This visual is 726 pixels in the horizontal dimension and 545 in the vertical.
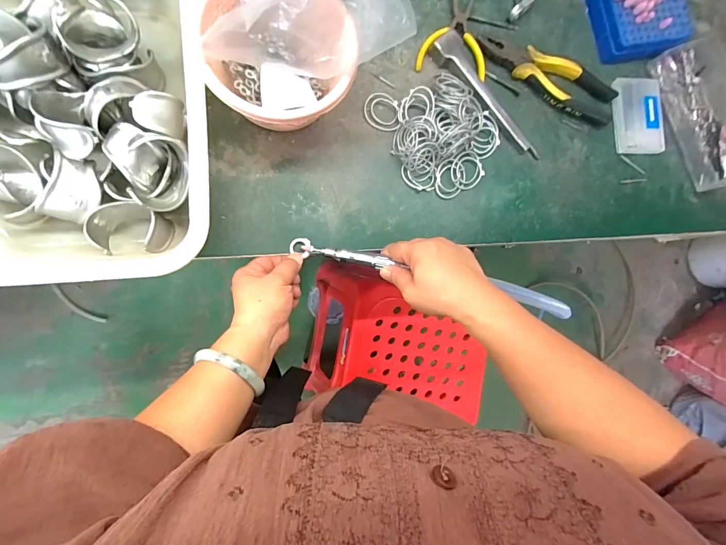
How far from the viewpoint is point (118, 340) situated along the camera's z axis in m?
1.059

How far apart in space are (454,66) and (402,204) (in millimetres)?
181

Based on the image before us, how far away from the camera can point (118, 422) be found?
0.243 metres

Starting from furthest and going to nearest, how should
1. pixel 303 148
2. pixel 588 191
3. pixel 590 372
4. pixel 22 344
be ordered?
pixel 22 344 → pixel 588 191 → pixel 303 148 → pixel 590 372

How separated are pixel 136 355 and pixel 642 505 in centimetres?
118.2

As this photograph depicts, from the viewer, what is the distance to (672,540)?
0.529 ft

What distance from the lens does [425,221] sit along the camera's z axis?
0.451 meters

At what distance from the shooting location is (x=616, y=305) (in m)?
1.346

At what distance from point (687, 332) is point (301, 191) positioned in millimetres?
1552

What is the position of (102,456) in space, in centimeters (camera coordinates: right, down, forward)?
(-15.7, 11.0, 22.4)

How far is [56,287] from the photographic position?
101.0 cm

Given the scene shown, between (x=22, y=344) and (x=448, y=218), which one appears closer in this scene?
(x=448, y=218)

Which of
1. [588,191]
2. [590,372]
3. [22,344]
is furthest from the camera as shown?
[22,344]

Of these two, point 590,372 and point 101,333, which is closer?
point 590,372

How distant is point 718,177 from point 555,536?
1.887 ft

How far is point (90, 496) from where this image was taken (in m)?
0.215

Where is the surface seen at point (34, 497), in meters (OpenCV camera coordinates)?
(-0.180, 0.123, 0.204)

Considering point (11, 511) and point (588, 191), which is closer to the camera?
point (11, 511)

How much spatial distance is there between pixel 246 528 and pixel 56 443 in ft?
0.499

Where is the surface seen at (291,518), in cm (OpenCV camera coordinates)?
(-2.9, 10.0, 15.1)

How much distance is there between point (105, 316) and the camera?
1057 mm

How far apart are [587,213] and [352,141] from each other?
1.041ft

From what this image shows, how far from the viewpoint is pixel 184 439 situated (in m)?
0.275
